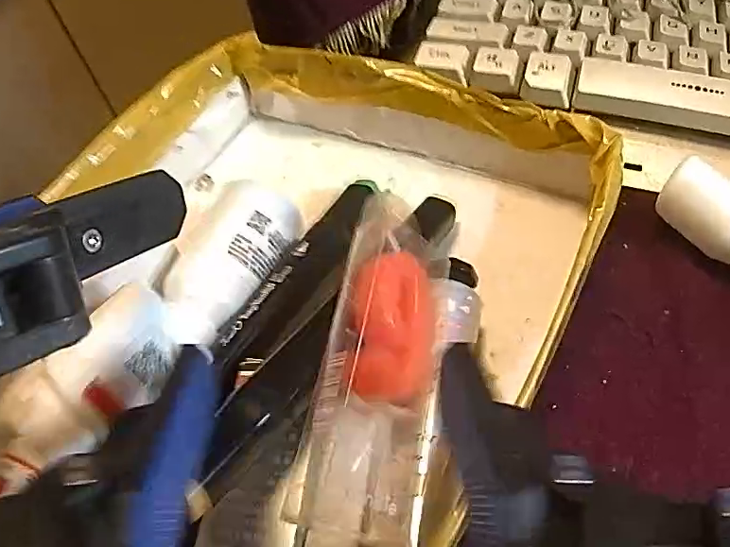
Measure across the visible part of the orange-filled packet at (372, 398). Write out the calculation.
Physical span ≈ 2.7 cm
Opposite edges: (316, 384), (416, 409)
Span in the image = √((416 - 316)² + (409 - 384)²) = 103 px
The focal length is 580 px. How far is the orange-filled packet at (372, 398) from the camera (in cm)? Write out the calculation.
Depth = focal length · physical span / span in the image = 580 · 2.7 / 103 = 15.2 cm
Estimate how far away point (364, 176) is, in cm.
24.5
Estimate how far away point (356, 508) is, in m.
0.129
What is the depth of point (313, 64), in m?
0.242
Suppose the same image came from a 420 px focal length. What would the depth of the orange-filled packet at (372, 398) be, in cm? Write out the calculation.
Depth = focal length · physical span / span in the image = 420 · 2.7 / 103 = 11.0 cm
